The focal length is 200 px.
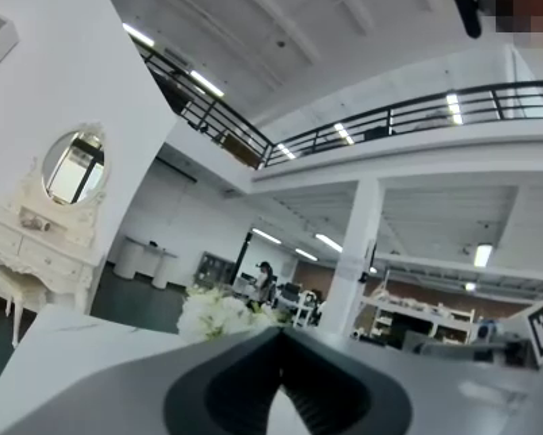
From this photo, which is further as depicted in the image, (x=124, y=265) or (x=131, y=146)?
(x=124, y=265)

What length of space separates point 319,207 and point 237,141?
2.191 meters

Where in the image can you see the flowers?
(216,311)

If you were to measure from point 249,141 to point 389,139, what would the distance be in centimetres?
316.2

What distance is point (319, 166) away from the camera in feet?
9.264

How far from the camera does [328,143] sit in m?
3.685

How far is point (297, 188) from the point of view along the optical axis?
3052 mm

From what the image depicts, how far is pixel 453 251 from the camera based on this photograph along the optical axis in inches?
137.36

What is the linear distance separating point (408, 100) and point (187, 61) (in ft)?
19.547

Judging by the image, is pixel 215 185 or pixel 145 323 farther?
pixel 215 185

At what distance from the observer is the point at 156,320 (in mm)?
2361

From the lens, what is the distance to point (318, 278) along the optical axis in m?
5.485

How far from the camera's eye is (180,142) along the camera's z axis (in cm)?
316.8

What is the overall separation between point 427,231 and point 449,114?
6.970 feet

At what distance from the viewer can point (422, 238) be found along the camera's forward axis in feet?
11.811

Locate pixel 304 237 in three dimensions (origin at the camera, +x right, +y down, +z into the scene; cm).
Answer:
(87.1, 51.2, 528.5)

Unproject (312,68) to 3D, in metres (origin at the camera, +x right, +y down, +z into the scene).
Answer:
(1.070, -4.014, 4.778)

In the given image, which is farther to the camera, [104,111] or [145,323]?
[145,323]
